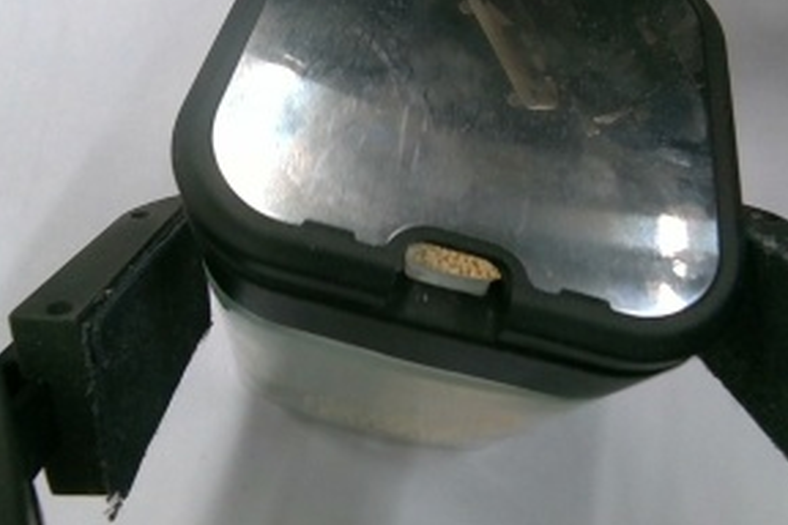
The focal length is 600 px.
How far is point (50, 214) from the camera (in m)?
0.158
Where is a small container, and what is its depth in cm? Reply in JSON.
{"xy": [455, 135], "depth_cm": 8.1}
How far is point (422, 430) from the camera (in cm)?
12.6
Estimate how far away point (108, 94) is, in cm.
17.8
